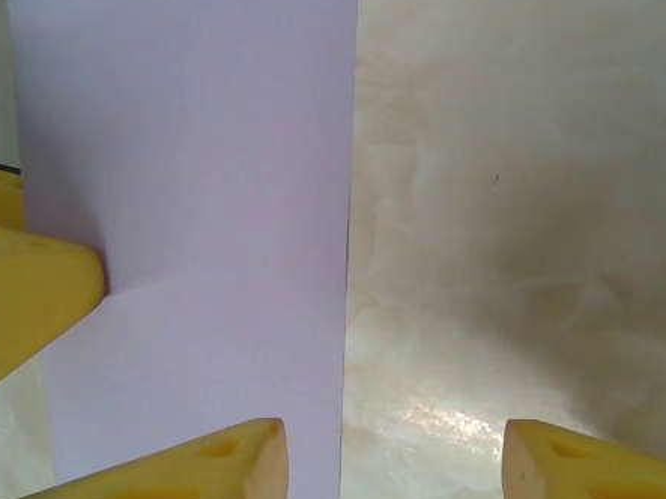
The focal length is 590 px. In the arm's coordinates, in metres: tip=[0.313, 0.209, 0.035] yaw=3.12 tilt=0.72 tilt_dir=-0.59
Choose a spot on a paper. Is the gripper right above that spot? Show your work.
Paper: pixel (184, 15)
Where the gripper would land: (473, 400)
Gap right in the image ≈ -0.077 m
Gap up in the image ≈ 0.082 m
Image right, in the arm's axes = (cos(yaw), sin(yaw)) = (cos(3.12), sin(3.12)) = (-1.000, 0.022)
Image up, in the arm's axes = (-sin(yaw), cos(yaw)) = (-0.022, -1.000)
Move = gap right × image right + gap up × image up = -0.077 × (-1.000, 0.022) + 0.082 × (-0.022, -1.000) = (0.075, -0.084) m
New position = tip + move = (0.313, 0.209) + (0.075, -0.084) = (0.388, 0.125) m
Distance to move = √(0.075² + (-0.084)²) = 0.113 m
Lined up (within 0.02 m)? 0.113 ≥ 0.02, so no
